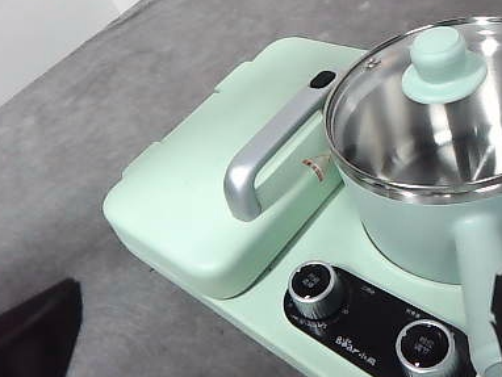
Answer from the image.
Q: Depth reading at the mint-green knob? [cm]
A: Around 33.3 cm.
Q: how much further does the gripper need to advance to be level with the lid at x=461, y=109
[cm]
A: Estimated 22.6 cm.
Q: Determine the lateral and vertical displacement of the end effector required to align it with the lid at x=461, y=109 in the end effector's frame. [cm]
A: Go 10.1 cm to the right and 2.8 cm down.
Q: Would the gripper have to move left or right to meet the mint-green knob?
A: The answer is right.
